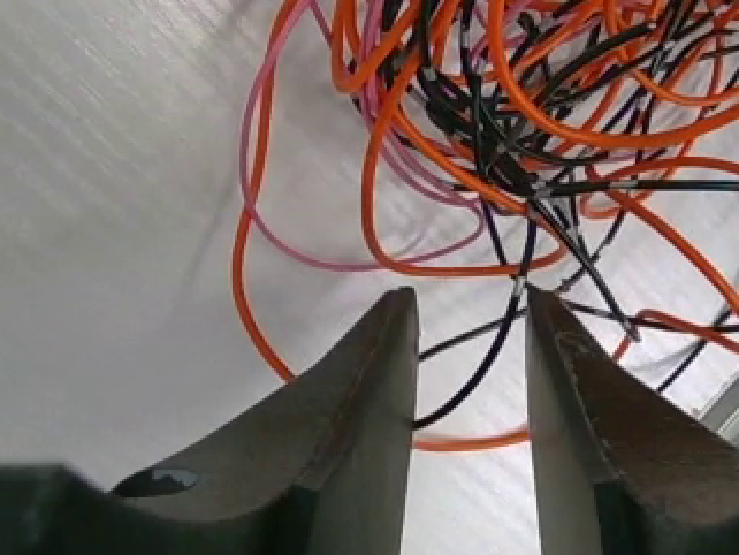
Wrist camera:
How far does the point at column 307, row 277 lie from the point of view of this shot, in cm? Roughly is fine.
about 18 centimeters

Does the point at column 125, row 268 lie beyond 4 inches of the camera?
yes

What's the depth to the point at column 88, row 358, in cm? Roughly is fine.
about 17 centimeters

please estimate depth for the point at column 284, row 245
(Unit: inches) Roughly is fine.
about 7 inches

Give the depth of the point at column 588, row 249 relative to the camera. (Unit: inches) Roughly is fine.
about 8 inches

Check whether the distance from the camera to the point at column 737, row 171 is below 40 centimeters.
yes

